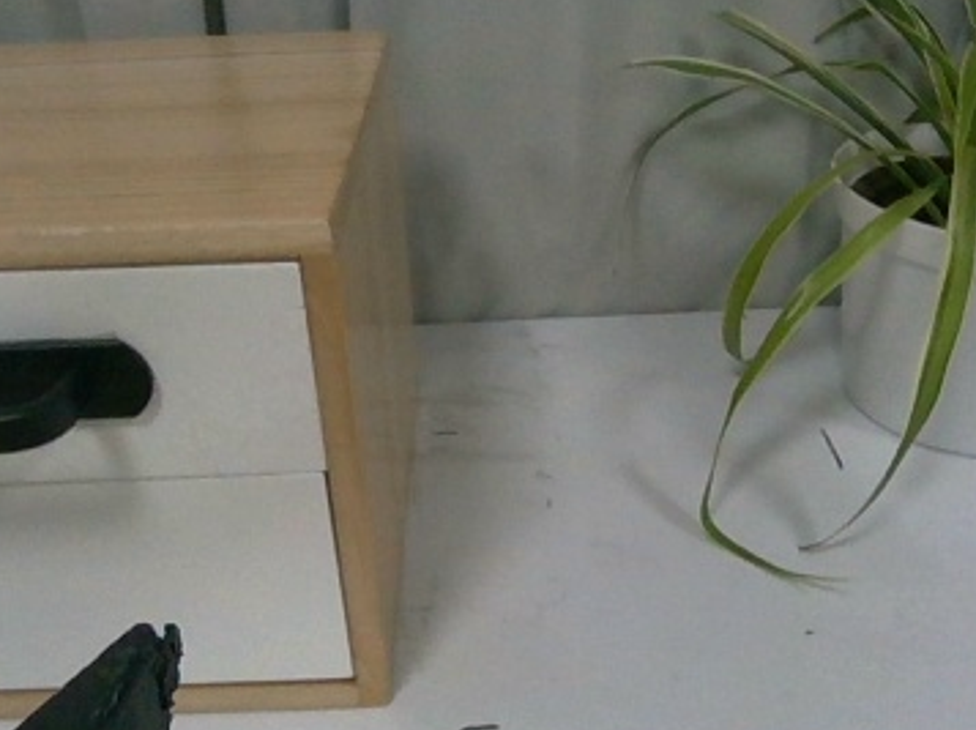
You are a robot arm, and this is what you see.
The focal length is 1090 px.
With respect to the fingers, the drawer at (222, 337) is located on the left.
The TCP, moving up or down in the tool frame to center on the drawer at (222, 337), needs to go 9.0cm down.
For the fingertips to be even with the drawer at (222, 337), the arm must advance 23.1cm.
